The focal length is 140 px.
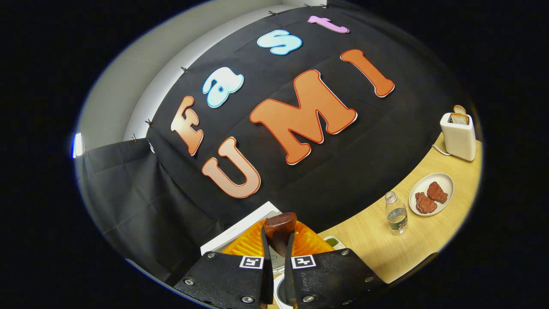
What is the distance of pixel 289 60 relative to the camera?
1.567 feet

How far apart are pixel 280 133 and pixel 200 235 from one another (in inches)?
32.08

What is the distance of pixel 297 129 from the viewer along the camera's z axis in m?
0.543

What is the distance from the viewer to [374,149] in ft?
1.632

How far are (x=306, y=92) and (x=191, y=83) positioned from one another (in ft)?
2.217

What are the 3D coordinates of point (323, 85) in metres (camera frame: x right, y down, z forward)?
(0.191, -0.336, 0.478)

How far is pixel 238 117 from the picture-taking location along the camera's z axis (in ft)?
1.920

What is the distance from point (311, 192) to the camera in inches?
23.64

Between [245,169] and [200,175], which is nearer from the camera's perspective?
[245,169]

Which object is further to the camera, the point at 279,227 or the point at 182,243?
the point at 182,243

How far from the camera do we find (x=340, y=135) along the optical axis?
1.694 feet

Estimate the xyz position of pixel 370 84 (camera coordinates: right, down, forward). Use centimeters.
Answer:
(41.9, -36.9, 42.9)

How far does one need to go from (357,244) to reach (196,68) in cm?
131.6

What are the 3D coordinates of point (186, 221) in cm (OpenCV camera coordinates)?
(-55.5, 44.7, 62.8)

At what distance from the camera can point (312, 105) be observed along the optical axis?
20.00 inches

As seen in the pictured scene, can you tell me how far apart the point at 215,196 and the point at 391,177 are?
0.975m

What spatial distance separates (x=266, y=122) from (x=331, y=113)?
27.1cm

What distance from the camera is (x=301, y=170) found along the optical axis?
22.99 inches

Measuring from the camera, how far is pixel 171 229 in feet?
1.655

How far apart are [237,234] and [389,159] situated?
0.674 meters

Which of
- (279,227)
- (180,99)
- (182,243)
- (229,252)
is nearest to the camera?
(229,252)

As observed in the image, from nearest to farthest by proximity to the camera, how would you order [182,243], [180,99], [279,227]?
[279,227] → [182,243] → [180,99]

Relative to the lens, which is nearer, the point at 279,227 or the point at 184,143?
the point at 279,227
